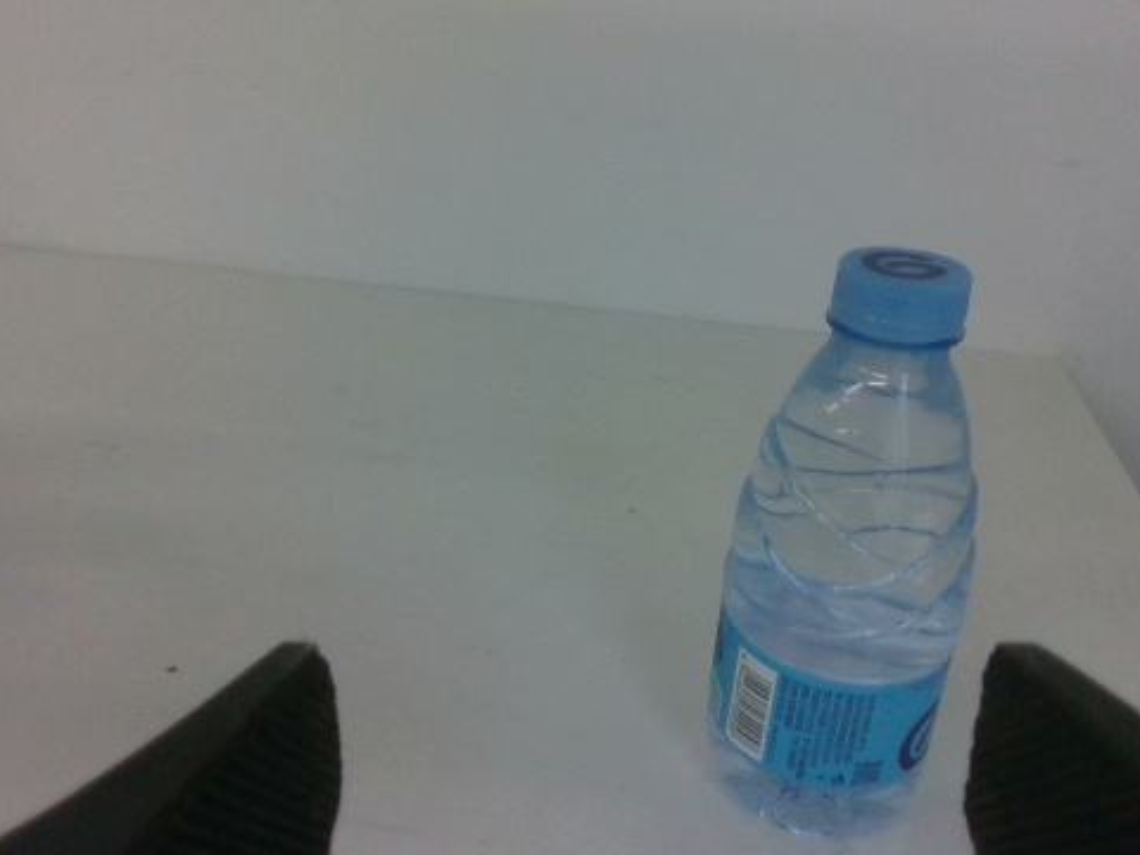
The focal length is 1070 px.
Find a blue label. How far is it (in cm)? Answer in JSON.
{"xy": [834, 735], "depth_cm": 27.8}
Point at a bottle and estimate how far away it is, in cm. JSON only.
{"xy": [851, 556], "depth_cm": 26.1}
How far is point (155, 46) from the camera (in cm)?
59.9
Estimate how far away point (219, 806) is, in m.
0.088
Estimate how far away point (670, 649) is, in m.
0.376
